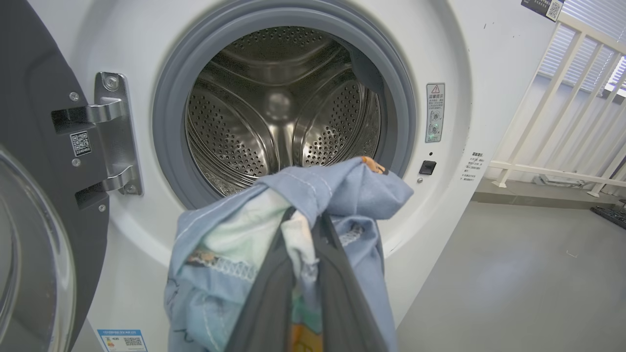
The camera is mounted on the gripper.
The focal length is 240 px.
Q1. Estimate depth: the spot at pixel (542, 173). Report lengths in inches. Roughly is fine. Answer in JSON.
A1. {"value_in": 55}

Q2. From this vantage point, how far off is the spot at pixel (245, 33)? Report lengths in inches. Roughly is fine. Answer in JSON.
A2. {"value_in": 9}

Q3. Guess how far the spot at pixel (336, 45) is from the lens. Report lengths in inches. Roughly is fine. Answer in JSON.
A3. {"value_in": 12}

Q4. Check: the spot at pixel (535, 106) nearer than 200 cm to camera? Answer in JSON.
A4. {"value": true}

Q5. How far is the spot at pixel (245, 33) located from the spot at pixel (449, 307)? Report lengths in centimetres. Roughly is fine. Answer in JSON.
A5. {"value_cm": 82}

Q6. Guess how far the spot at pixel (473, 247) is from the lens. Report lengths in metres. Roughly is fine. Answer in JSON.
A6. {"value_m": 0.94}

